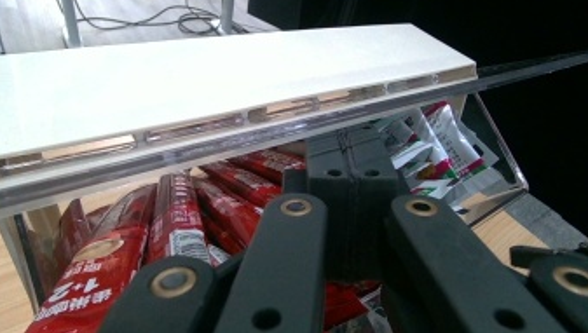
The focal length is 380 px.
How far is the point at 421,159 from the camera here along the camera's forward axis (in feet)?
0.76

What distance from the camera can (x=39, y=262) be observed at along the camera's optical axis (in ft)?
0.42

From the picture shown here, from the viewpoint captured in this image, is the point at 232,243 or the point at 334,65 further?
the point at 334,65

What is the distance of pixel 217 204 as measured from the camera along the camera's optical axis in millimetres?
166

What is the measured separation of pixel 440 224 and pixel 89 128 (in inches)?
4.88

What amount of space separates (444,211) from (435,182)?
15.9 centimetres

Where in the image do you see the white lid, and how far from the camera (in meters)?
(205, 91), 0.169 meters

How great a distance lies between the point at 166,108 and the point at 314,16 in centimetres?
173.7

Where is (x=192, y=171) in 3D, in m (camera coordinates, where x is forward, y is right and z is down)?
(0.230, -0.060, 0.003)

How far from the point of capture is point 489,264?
59mm

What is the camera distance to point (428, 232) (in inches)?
2.70

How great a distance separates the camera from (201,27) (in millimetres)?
2169

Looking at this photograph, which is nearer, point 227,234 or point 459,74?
point 227,234

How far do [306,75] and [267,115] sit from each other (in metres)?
0.04

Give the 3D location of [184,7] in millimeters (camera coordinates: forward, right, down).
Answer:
(2271, -657, -954)

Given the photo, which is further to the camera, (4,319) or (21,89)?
(4,319)

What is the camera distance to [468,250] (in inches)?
2.49

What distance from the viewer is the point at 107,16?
203.3 cm
